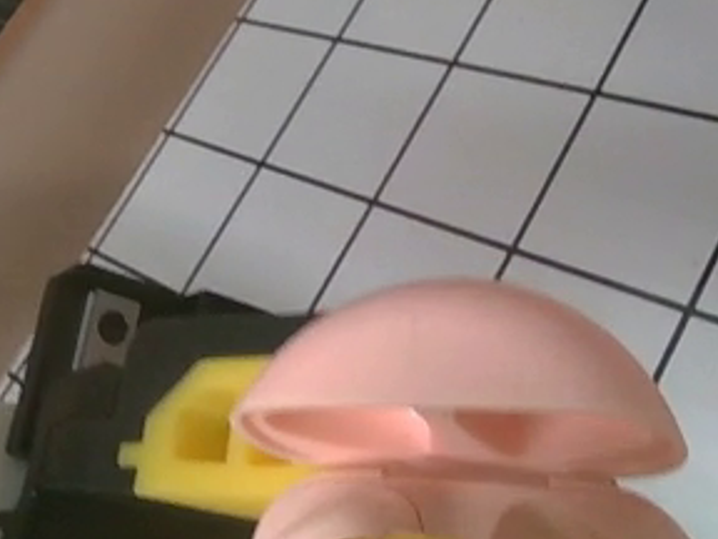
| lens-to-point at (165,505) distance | 0.144 m. |
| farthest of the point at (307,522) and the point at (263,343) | The point at (263,343). |
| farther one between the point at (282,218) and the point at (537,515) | The point at (282,218). |
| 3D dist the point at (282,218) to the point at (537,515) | 0.516 m. |
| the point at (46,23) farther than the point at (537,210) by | 0.168 m. |
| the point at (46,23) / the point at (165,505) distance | 0.615 m. |
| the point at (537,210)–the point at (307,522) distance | 0.430 m. |
